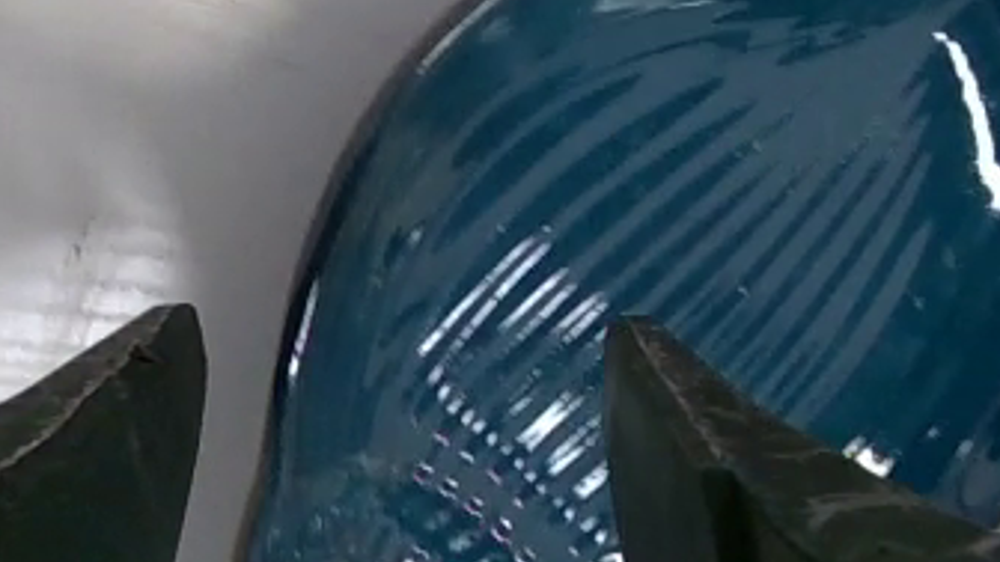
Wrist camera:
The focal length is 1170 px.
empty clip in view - No
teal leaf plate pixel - (760, 230)
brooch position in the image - Not visible
